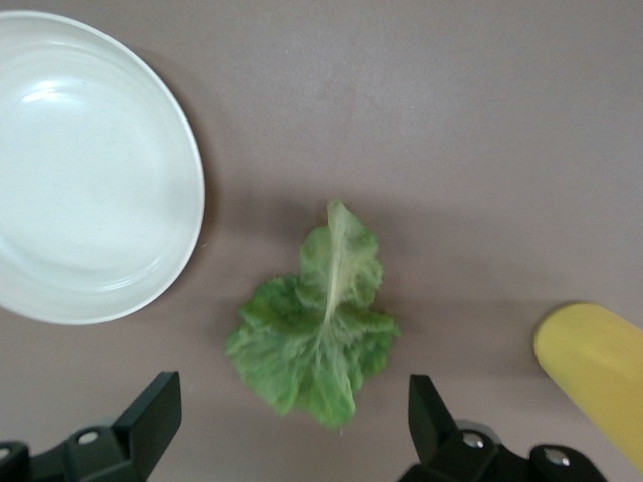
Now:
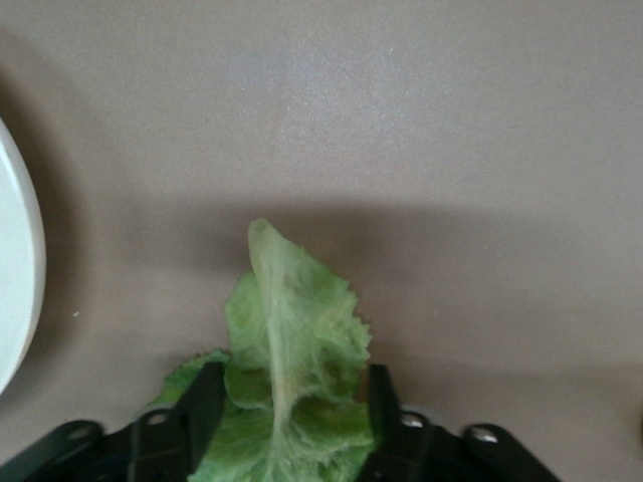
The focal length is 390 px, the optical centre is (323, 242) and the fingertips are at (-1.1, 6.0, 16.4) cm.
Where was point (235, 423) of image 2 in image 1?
[297, 318]
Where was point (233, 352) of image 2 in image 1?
[301, 275]
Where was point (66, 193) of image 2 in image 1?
[210, 171]
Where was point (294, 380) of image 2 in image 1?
[340, 291]
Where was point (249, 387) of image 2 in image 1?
[310, 294]
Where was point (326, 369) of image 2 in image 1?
[356, 287]
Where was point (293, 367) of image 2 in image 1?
[341, 282]
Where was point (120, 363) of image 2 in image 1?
[228, 277]
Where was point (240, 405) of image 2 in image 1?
[305, 304]
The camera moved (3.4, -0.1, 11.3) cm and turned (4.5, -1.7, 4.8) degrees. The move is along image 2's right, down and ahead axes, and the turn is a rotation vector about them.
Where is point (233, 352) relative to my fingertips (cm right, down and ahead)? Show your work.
Same point in image 1: (301, 275)
Lens distortion: small
Corrected for the turn = (301, 275) rotated by (-4.5, 1.7, -4.8) degrees = (317, 307)
Disparity in x = 317 − 233 = 84 px
Pixels from centre = 317 − 323 = -6 px
Depth = (focal length × move right − pixels from centre × move ahead) ÷ disparity = (390 × 3.4 − (-6) × 11.3) ÷ 84 = (1326 − (-67.8)) ÷ 84 = 1393.8 ÷ 84 = 16.6 cm
Right of the camera = (x − centre x) × depth ÷ focal length = (233 − 323) × 16.6 ÷ 390 = -3.8 cm
Down from the camera = (y − centre y) × depth ÷ focal length = (352 − 242) × 16.6 ÷ 390 = 4.7 cm
Offset = (right, down, depth) − fingertips = (-3.8, 4.7, 16.6) − (-1.1, 6.0, 16.4) = (-2.7, -1.3, 0.2) cm
Is that point where the fingertips would close? maybe
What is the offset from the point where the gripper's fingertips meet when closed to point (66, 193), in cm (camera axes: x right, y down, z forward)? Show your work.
Same point in image 1: (210, 171)
Lens distortion: small
Corrected for the turn = (210, 171) rotated by (-4.5, 1.7, -4.8) degrees = (219, 212)
Disparity in x = 219 − 66 = 153 px
Pixels from centre = 219 − 323 = -104 px
Depth = (focal length × move right − pixels from centre × move ahead) ÷ disparity = (390 × 3.4 − (-104) × 11.3) ÷ 153 = (1326 − (-1175.2)) ÷ 153 = 2501.2 ÷ 153 = 16.3 cm
Right of the camera = (x − centre x) × depth ÷ focal length = (66 − 323) × 16.3 ÷ 390 = -10.7 cm
Down from the camera = (y − centre y) × depth ÷ focal length = (193 − 242) × 16.3 ÷ 390 = -2.0 cm
Offset = (right, down, depth) − fingertips = (-10.7, -2.0, 16.3) − (-1.1, 6.0, 16.4) = (-9.6, -8.0, -0.1) cm
Is that point where the fingertips would close? no
